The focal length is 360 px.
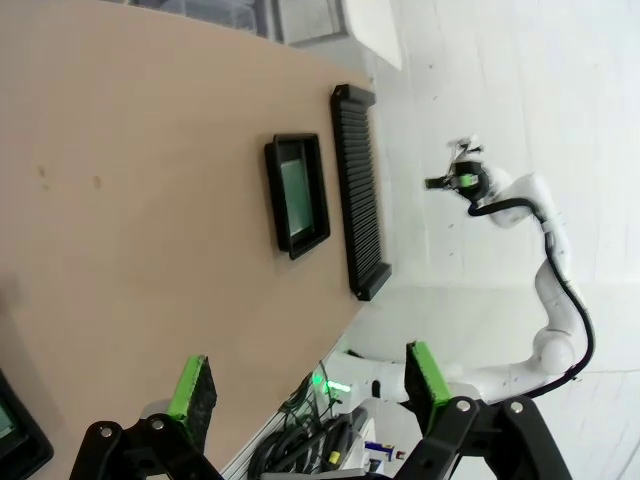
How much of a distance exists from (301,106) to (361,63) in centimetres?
137.7

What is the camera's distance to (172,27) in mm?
338

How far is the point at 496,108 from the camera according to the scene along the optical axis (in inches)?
61.03

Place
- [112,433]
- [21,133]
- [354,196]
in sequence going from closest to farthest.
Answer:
[112,433]
[21,133]
[354,196]

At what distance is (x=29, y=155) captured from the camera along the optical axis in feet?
0.71

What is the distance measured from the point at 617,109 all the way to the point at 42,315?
2084 mm

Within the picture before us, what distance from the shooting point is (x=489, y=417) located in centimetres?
9.2

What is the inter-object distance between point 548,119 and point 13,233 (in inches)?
75.58

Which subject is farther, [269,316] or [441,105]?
[441,105]

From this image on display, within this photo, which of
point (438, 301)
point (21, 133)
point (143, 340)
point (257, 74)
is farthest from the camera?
point (438, 301)

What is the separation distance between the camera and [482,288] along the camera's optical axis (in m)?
1.81

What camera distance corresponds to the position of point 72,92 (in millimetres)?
246

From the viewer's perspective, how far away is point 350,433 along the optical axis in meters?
1.12

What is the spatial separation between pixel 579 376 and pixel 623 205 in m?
1.02

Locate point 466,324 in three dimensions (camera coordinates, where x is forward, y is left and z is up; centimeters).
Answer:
(188.8, -83.0, -44.9)

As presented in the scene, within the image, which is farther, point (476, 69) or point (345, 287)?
point (476, 69)

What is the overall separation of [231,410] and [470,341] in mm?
1784

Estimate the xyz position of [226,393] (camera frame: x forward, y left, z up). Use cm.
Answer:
(44.1, 12.2, -19.7)

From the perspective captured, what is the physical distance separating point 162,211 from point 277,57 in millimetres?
340

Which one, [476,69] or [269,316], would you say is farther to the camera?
[476,69]

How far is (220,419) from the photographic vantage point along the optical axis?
0.43 metres

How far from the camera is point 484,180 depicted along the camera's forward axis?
0.78 metres

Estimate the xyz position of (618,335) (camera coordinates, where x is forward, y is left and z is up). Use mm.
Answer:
(1480, -1678, -508)
